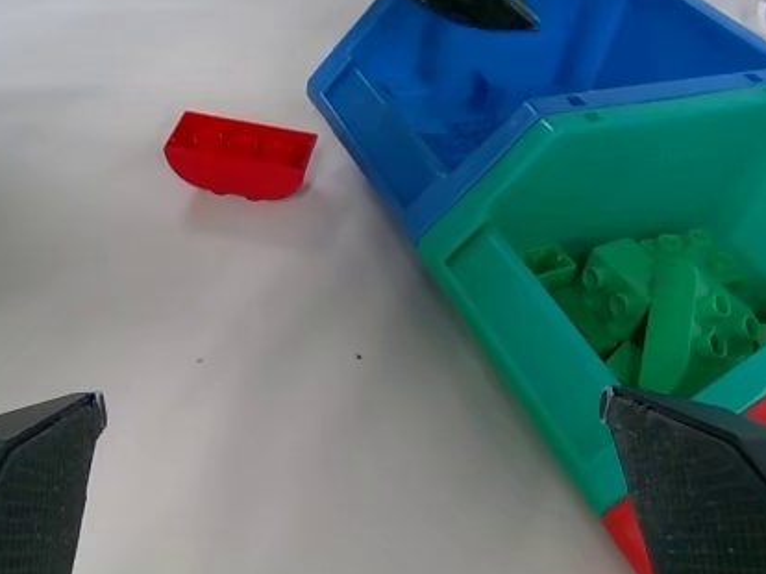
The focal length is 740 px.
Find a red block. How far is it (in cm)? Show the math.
Location: (256, 162)
Opposite edges: (167, 146), (306, 171)
Size in the image = sqrt((306 - 167)**2 + (171 - 146)**2) = 141 px
Actual size ~ 6.1 cm
Depth = focal length * actual size / size in the image = 740 * 6.1 / 141 = 32.0 cm
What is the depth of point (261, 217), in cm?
33.2
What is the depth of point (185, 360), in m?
0.274
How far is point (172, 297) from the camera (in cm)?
29.6
